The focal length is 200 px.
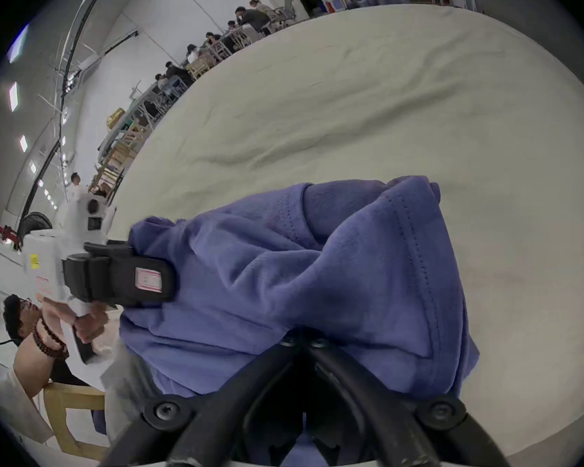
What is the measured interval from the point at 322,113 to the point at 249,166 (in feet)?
0.34

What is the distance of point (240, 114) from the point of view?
29.6cm

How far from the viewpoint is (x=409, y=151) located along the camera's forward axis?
132mm

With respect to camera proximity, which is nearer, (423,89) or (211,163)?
(423,89)

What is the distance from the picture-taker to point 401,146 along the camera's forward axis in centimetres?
13.7

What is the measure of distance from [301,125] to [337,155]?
0.245ft

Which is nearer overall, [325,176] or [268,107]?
[325,176]

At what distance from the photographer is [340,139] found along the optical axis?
16.8 centimetres

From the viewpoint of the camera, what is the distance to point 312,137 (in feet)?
0.61

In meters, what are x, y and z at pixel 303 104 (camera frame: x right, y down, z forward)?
(0.012, -0.168, 0.223)

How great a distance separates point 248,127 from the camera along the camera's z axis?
25.9 centimetres

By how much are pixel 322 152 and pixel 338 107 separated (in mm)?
74

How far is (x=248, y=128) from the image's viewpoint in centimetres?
25.6

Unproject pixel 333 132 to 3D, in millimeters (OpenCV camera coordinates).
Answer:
(39, -99, 175)

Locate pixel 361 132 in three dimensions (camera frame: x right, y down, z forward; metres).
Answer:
(0.062, -0.094, 0.160)

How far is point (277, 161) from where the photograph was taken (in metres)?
0.19

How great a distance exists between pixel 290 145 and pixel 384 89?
5.21 inches

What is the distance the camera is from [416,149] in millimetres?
129

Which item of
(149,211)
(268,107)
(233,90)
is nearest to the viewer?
(268,107)

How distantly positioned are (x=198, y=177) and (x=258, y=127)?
0.11m

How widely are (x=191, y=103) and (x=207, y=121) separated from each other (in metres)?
0.44

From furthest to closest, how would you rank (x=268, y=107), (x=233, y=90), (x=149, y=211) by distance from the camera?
(x=233, y=90), (x=149, y=211), (x=268, y=107)

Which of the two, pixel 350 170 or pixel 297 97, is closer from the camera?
pixel 350 170
